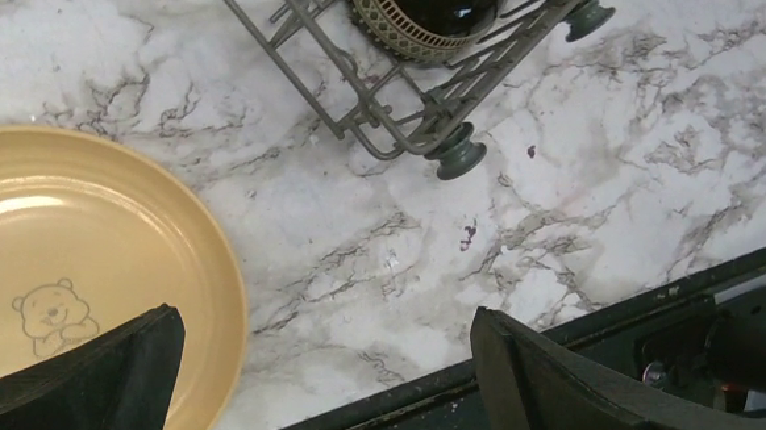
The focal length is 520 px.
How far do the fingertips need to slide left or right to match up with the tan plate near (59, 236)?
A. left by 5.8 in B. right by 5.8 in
A. left by 5.8 in
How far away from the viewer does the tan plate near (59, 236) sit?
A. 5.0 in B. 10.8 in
B. 10.8 in
